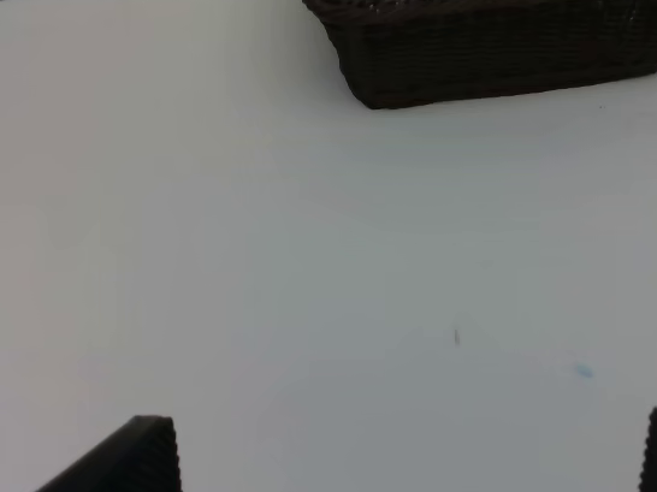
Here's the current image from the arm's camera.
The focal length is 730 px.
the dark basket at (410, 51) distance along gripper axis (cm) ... 35.9
